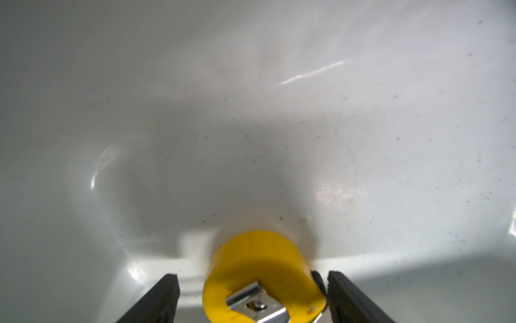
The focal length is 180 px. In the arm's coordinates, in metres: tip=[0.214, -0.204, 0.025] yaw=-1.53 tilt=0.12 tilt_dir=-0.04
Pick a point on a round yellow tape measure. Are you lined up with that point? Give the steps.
Round yellow tape measure: pixel (260, 285)
Spot straight below the gripper: (252, 275)
Gap right in the image ≈ 0.004 m
Gap up in the image ≈ 0.005 m, ignoring height (the point only appears below the landing spot because of the viewpoint)
Image right, in the arm's axes = (cos(yaw), sin(yaw)) = (cos(-1.53), sin(-1.53)) = (0.041, -0.999)
Image up, in the arm's axes = (-sin(yaw), cos(yaw)) = (0.999, 0.041)
Move = gap right × image right + gap up × image up = 0.004 × (0.041, -0.999) + 0.005 × (0.999, 0.041) = (0.005, -0.004) m
Target = tip + move = (0.214, -0.204) + (0.005, -0.004) = (0.219, -0.208) m
Length of the move = √(0.005² + (-0.004)²) = 0.006 m
Lined up (within 0.02 m)? 0.006 < 0.02, so yes
